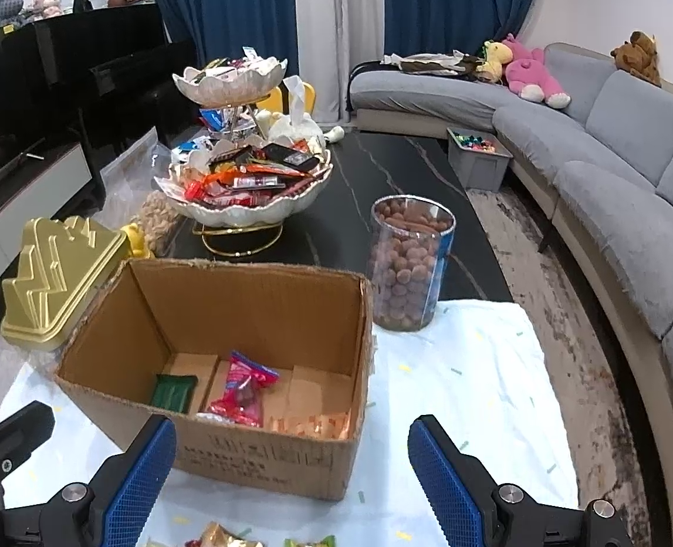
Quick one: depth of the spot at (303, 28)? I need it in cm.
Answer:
203.3 cm.
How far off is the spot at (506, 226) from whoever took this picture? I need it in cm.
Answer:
141.9 cm.
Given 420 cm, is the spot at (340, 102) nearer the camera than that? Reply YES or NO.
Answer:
YES.
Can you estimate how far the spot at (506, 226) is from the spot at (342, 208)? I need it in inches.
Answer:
40.4 in.
